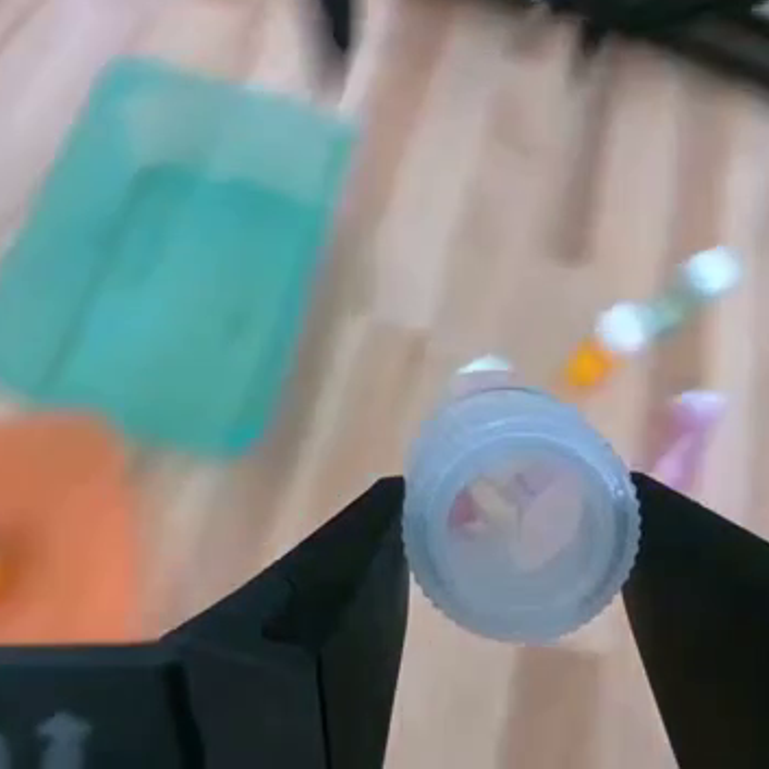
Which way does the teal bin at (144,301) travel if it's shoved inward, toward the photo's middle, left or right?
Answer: Right
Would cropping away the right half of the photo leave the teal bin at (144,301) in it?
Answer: Yes
